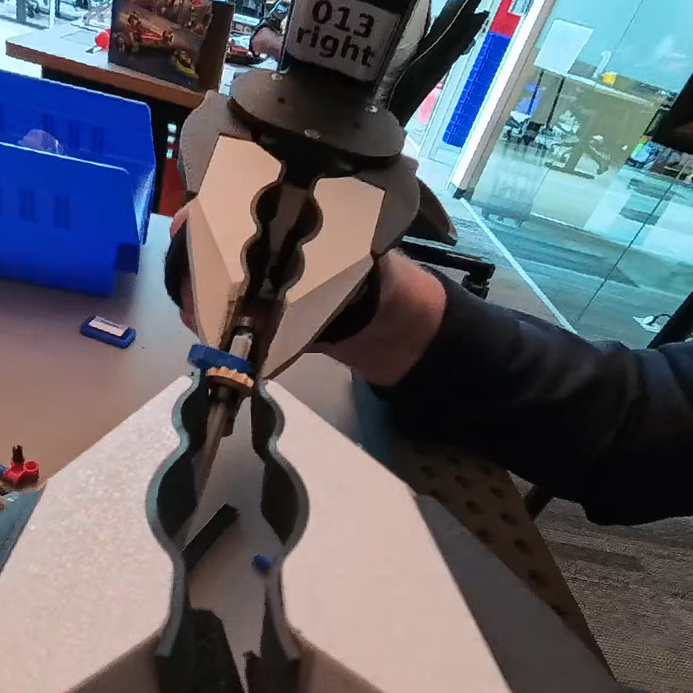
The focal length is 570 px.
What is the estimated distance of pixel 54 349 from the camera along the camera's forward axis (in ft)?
1.169

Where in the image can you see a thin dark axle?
(218, 426)

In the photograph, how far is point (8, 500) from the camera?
0.212 m

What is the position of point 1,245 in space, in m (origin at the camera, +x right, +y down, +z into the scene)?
(-0.259, -0.074, 0.391)

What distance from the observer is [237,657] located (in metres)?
0.222

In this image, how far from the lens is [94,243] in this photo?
0.406 metres

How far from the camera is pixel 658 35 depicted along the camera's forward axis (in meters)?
4.103

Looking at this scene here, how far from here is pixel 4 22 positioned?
4.578 metres

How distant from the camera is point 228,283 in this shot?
0.165 metres

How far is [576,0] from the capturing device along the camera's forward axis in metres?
4.301

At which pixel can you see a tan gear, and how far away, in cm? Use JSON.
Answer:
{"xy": [230, 375], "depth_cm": 14.4}
